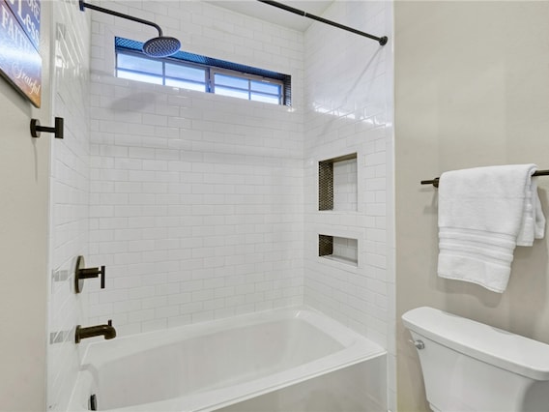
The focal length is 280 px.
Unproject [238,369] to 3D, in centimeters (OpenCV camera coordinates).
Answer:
(-28, 127, 212)

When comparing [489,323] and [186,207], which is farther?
[186,207]

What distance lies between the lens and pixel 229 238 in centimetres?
232

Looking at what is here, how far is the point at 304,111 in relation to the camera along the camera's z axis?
2630 mm

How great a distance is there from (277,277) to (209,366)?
0.89 meters

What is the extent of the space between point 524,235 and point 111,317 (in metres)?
2.37

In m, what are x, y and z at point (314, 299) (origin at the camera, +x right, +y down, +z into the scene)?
(0.35, 0.83, 2.46)

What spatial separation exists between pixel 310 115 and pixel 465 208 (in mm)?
1628

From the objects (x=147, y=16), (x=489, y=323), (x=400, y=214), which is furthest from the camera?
(x=147, y=16)

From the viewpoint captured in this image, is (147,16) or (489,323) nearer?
(489,323)

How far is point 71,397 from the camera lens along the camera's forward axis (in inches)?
49.7

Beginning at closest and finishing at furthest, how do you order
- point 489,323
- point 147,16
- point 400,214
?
1. point 489,323
2. point 400,214
3. point 147,16

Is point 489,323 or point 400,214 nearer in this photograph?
point 489,323

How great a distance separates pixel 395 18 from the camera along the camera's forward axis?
1.77 m

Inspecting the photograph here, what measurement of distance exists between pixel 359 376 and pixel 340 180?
4.66 ft

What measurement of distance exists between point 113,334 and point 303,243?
5.73ft

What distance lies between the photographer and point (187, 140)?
216 cm

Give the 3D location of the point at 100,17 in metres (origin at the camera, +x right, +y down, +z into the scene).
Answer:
(-1.24, -1.34, 1.90)

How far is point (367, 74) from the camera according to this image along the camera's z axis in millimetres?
1964

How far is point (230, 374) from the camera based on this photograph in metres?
2.09

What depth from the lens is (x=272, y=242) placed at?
8.20 ft

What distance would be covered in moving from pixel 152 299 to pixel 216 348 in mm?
618

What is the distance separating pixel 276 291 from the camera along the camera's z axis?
250cm
